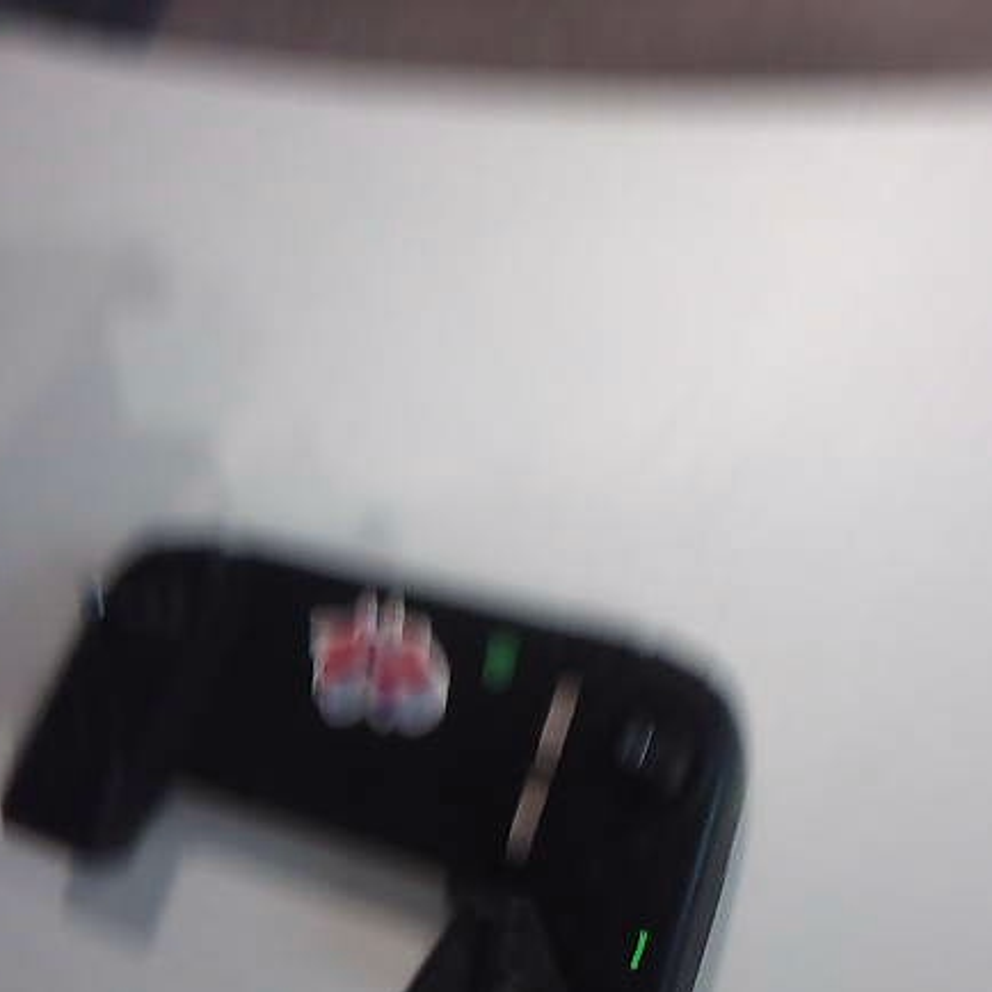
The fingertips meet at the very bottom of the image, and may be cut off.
- How much further along its pointing direction must the tool tip go to reach the level of the remote control near (264, 709) in cm? Roughly is fine. Leave out the unit.
= 18
- What is the lateral distance, with direction, from the gripper tips to the remote control near (264, 709) in cm? Roughly is fine. Leave out the unit. Use signs: + is left.
= +10
